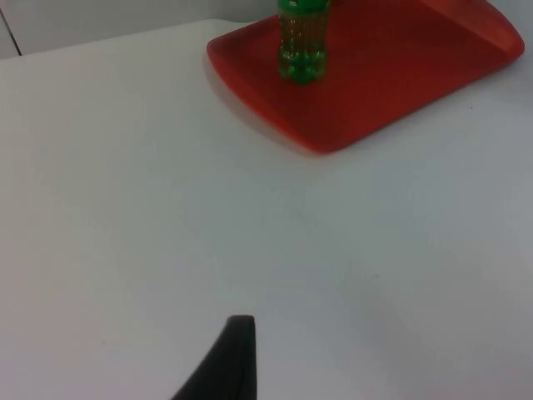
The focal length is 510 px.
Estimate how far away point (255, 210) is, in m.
0.514
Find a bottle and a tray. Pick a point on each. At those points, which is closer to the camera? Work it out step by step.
Bottle: at (302, 54), depth: about 60.9 cm
Tray: at (400, 53), depth: about 67.7 cm
Compare the depths: 60.9 < 67.7
Closer: bottle
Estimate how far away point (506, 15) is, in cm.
74.5
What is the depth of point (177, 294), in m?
0.453
